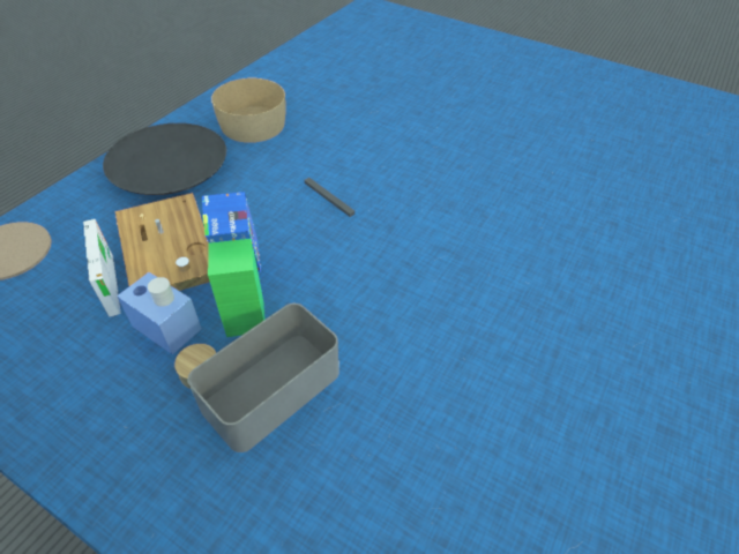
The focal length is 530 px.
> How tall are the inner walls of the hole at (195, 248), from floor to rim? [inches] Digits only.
0.2
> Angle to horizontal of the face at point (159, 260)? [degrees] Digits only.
0
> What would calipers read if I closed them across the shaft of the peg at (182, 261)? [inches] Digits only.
0.6
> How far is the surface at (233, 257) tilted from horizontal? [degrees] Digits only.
0
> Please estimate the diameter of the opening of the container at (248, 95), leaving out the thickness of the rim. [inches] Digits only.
4.4
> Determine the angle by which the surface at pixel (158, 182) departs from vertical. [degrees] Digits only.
90
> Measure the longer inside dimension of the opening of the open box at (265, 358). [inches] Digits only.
5.2
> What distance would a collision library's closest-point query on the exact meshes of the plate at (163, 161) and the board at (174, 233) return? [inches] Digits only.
0.3
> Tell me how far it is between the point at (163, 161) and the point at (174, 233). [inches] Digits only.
7.0
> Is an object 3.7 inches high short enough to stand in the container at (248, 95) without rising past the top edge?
nope
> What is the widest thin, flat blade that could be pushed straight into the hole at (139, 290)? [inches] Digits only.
0.6
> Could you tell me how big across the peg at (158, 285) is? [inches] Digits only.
0.8
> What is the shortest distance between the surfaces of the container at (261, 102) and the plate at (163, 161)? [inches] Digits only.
0.7
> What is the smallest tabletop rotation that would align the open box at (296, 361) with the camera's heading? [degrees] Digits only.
44
